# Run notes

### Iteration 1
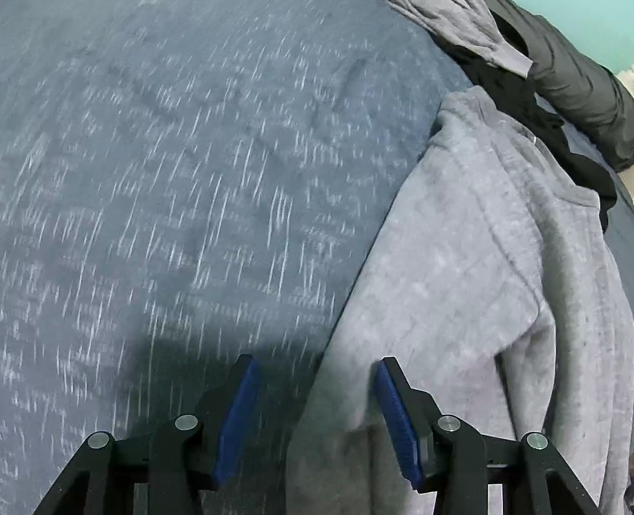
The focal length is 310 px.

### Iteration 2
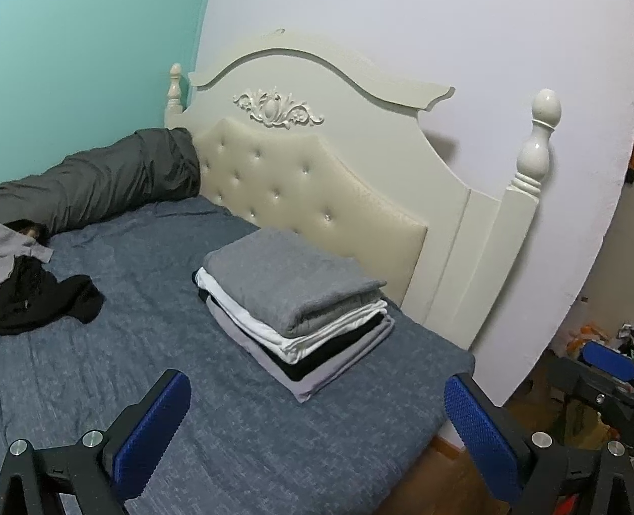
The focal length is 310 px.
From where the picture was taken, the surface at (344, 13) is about 26.2 inches away.
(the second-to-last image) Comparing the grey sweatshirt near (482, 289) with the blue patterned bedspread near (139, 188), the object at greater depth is the grey sweatshirt.
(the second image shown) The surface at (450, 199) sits 22.4 inches from the camera.
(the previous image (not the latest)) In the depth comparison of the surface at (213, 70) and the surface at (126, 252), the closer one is the surface at (126, 252).
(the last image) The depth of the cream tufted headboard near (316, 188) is 30.3 inches.
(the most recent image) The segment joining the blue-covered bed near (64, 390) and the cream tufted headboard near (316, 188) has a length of 28.5 inches.
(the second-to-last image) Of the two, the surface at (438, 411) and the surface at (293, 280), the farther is the surface at (293, 280).
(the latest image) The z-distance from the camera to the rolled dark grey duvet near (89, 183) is 33.5 inches.
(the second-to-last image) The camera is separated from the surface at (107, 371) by 3.5 inches.
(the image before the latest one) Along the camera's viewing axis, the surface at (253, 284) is 4.9 inches out.
